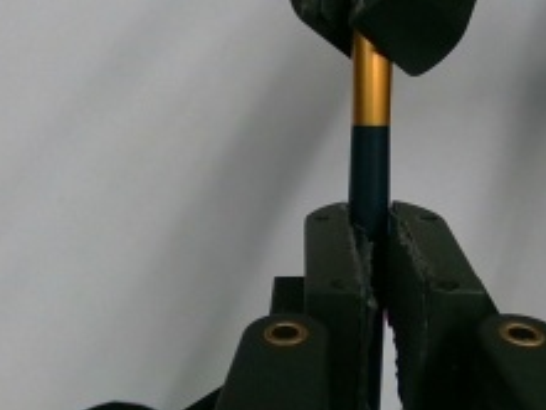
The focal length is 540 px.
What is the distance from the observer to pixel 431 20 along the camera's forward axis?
7.9 centimetres

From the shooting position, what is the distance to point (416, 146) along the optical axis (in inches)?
9.38

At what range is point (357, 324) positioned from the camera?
7.1cm

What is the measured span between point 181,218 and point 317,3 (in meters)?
0.150

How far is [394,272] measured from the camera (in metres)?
0.087

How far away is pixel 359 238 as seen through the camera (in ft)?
0.300

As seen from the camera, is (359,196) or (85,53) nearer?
(359,196)

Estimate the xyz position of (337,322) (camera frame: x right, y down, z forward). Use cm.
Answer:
(0.9, 1.6, 7.1)

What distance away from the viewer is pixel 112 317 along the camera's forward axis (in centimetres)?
20.9

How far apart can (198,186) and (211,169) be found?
10 mm

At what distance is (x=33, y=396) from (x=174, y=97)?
143 mm

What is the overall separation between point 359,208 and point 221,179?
0.498 ft

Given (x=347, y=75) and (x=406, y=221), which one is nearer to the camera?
(x=406, y=221)

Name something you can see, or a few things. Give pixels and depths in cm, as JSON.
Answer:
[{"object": "paintbrush", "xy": [371, 104], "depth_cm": 8.8}]

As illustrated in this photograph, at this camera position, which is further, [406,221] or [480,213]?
[480,213]

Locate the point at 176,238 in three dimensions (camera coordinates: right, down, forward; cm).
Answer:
(-3.9, 1.4, 22.4)

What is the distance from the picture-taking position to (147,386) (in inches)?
7.63

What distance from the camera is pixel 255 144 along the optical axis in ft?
0.808
